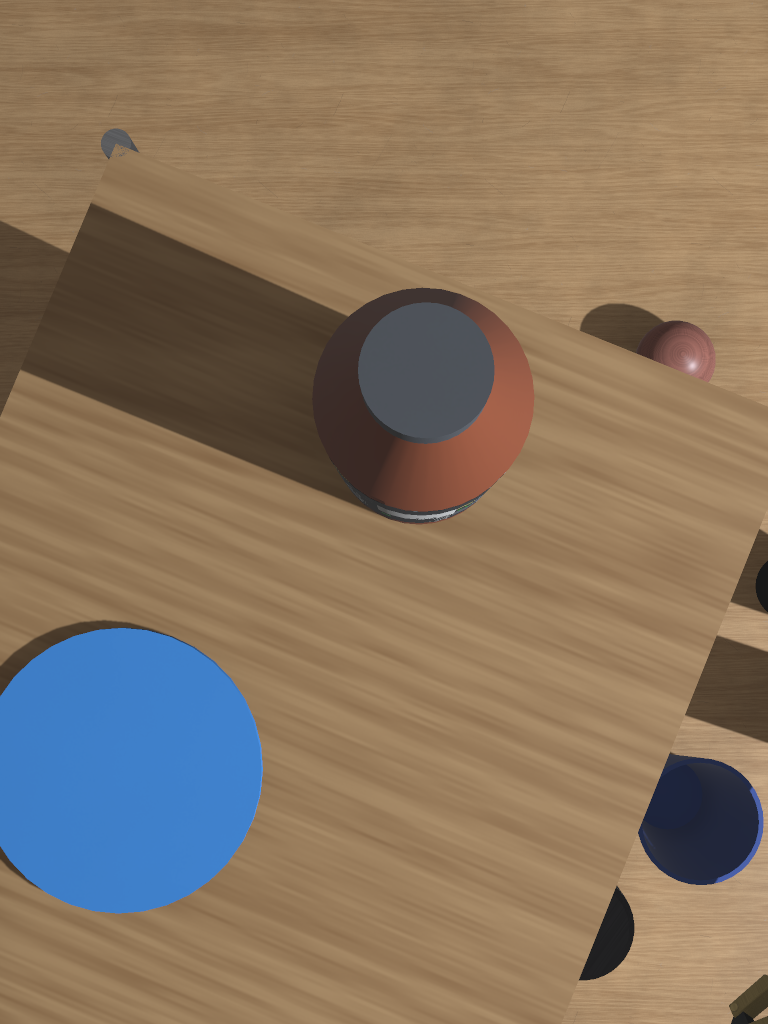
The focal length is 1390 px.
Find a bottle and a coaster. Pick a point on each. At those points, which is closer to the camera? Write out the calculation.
Bottle: pixel (422, 403), depth ≈ 30.5 cm
Coaster: pixel (125, 770), depth ≈ 45.4 cm
Comparison: 30.5 < 45.4
Answer: bottle
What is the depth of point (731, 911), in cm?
98.7
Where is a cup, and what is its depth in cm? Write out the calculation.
Position in the image: (701, 821)
Edges: (681, 881), (727, 765)
Size in the image = √((727 − 681)² + (881 − 765)²) = 125 px
Actual size ≈ 7.9 cm
Distance from the camera = focal length × actual size ÷ size in the image = 1390 × 7.9 ÷ 125 = 87.8 cm
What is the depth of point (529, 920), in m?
0.454
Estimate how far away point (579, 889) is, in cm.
45.4
